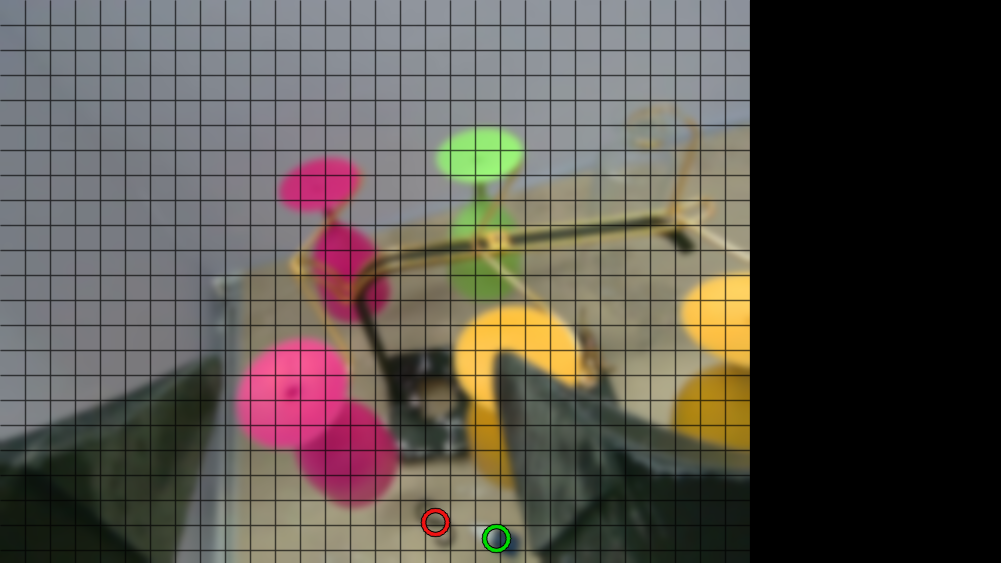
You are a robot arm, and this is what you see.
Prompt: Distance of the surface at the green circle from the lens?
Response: 461 millimeters.

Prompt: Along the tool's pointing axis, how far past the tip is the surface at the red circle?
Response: 61 millimeters.

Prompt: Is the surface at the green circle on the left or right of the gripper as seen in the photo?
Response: Right.

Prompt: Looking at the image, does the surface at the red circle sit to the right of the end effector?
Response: Yep.

